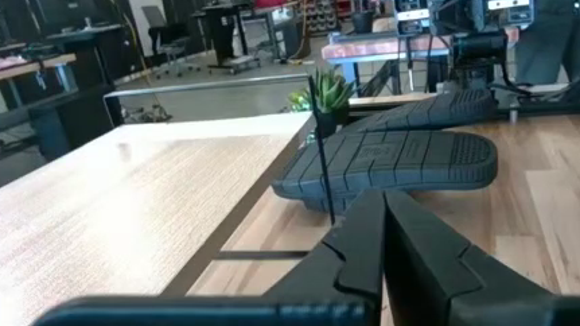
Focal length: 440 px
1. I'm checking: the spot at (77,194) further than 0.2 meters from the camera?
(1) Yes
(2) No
(1)
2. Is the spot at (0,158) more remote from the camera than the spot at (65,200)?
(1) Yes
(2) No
(1)
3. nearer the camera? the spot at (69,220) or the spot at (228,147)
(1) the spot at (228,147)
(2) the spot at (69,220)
(2)
